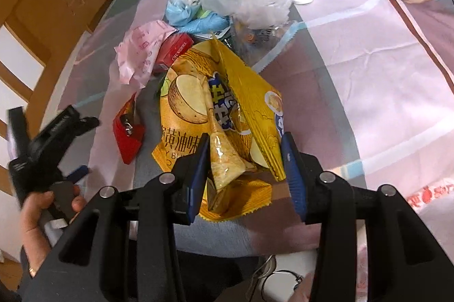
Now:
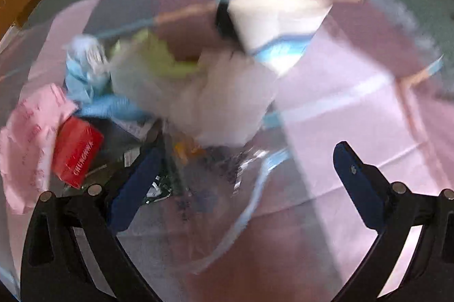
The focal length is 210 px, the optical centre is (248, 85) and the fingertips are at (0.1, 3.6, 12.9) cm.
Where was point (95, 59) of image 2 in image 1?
out of view
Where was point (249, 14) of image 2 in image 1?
out of view
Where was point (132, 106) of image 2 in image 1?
[213, 20]
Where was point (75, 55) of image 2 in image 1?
[173, 2]
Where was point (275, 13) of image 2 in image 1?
out of view
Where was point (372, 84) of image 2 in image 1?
[373, 1]
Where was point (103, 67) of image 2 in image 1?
out of view
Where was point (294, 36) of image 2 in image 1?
out of view
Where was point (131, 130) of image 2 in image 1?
[211, 38]
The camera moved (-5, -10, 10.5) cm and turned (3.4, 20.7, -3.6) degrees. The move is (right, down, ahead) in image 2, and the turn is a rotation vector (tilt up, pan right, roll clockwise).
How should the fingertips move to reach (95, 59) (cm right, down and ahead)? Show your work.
In image 1: out of view, so can't triangulate
Estimated depth ≈ 13.9 cm
Right of the camera ≈ -12.7 cm
Down from the camera ≈ -2.1 cm
From the fingertips = (right, down, depth) − fingertips = (-12.7, -2.1, 13.9) − (0.1, 3.6, 12.9) = (-12.8, -5.7, 1.0) cm
Between the fingers? no
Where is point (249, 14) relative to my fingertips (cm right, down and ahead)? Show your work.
In image 1: out of view, so can't triangulate
Estimated depth ≈ 17.1 cm
Right of the camera ≈ 0.1 cm
Down from the camera ≈ -6.0 cm
From the fingertips = (right, down, depth) − fingertips = (0.1, -6.0, 17.1) − (0.1, 3.6, 12.9) = (0.0, -9.6, 4.2) cm
Between the fingers? no
